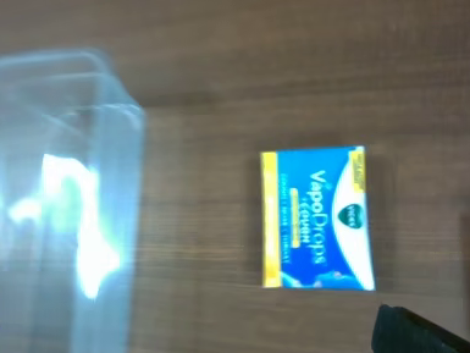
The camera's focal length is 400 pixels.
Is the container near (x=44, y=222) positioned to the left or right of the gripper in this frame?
left

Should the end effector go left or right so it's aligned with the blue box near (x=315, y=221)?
right

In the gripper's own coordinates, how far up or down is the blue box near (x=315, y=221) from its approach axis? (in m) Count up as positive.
-0.090

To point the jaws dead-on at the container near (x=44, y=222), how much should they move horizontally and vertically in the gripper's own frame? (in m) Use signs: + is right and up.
-0.160, -0.147

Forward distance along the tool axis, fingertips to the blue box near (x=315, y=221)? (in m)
0.197

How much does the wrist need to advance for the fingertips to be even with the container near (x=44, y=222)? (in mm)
287

